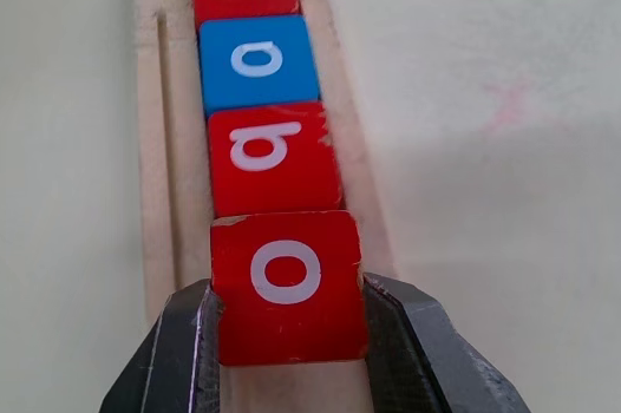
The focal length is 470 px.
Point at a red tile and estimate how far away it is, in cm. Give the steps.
Pixel: (287, 274)
Opposite edges: (284, 214), (292, 362)
Size in the image = √((292 − 284)² + (362 − 214)²) = 148 px
True size ≈ 3.2 cm
Distance from the camera = focal length × true size ÷ size in the image = 470 × 3.2 ÷ 148 = 10.2 cm
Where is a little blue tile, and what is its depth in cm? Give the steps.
Pixel: (257, 61)
Opposite edges: (202, 69), (312, 53)
Size in the image = √((312 − 202)² + (69 − 53)²) = 111 px
True size ≈ 3.3 cm
Distance from the camera = focal length × true size ÷ size in the image = 470 × 3.3 ÷ 111 = 14.0 cm
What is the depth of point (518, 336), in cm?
11.0
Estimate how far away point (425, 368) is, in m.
0.066
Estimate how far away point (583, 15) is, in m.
0.144
